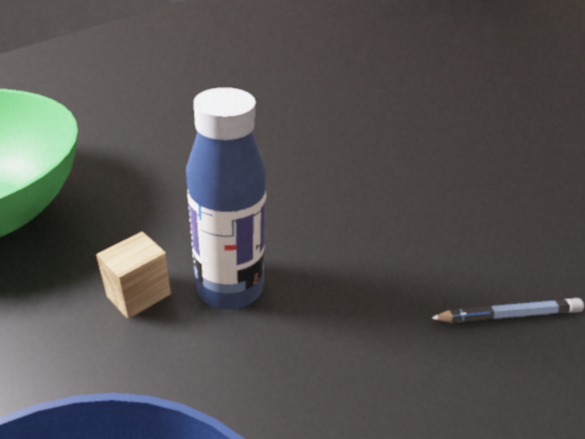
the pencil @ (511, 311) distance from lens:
0.325 meters.
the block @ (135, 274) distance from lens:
0.297 meters.
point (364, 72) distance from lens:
0.617 meters.
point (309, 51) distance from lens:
0.660 meters.
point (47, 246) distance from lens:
0.356 meters.
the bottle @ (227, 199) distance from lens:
0.268 meters.
